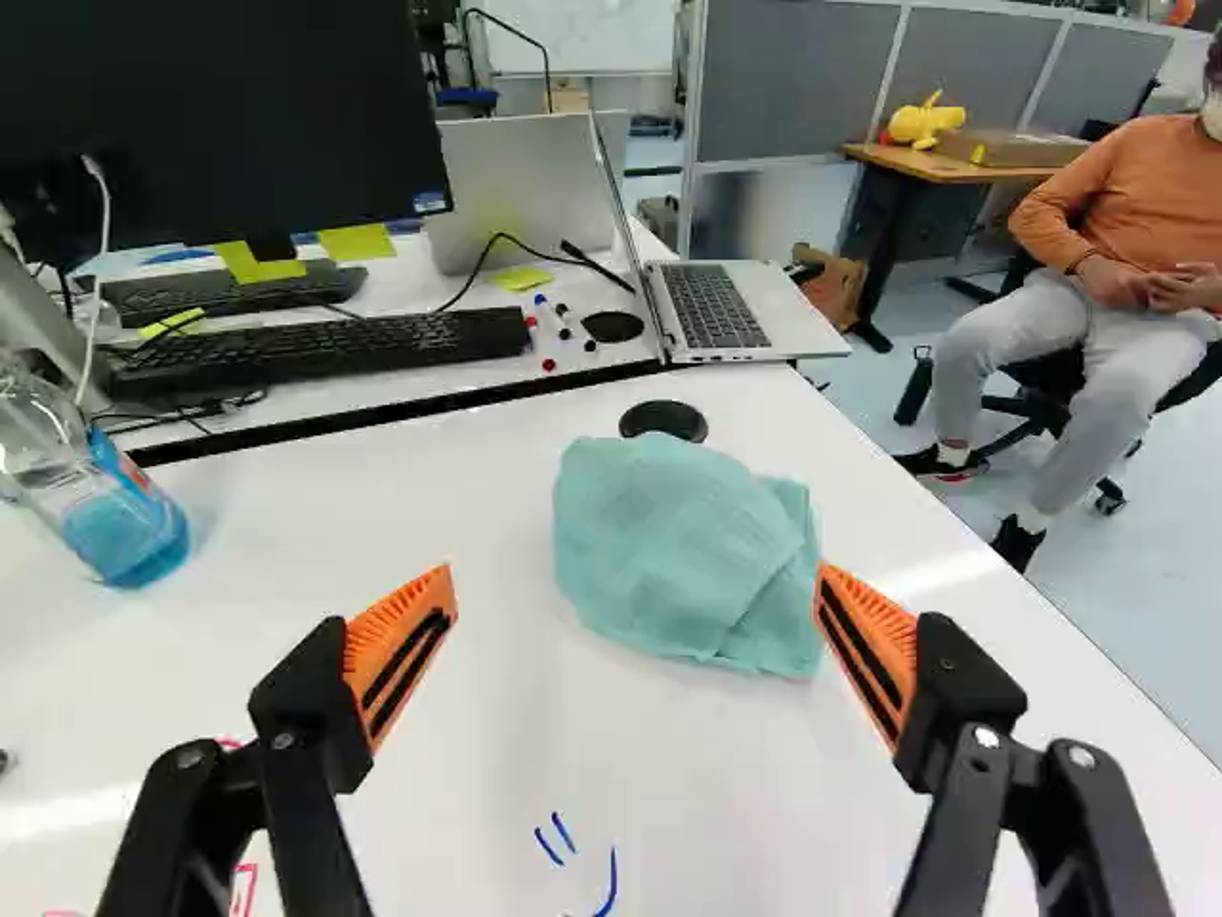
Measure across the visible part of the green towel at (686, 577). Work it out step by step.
Actual size ≈ 14.8 cm
Edge pixels: (672, 657), (710, 449)
Apparent size = √((710 - 672)² + (657 - 449)²) = 211 px
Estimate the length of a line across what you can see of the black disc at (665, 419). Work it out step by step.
Actual size ≈ 8.9 cm
Edge pixels: (621, 417), (707, 422)
Apparent size = √((707 - 621)² + (422 - 417)²) = 86 px
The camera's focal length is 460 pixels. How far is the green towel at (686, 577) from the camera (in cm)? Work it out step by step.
Distance from the camera = focal length · actual size / apparent size = 460 · 14.8 / 211 = 32.3 cm
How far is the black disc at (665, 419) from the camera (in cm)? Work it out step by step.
Distance from the camera = focal length · actual size / apparent size = 460 · 8.9 / 86 = 47.6 cm
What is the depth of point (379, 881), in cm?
21.3
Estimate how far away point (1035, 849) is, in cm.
9.9
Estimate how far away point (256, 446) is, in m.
0.462
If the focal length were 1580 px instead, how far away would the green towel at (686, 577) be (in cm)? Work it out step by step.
Distance from the camera = focal length · actual size / apparent size = 1580 · 14.8 / 211 = 110.8 cm
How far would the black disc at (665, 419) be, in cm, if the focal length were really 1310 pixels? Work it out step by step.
Distance from the camera = focal length · actual size / apparent size = 1310 · 8.9 / 86 = 135.6 cm
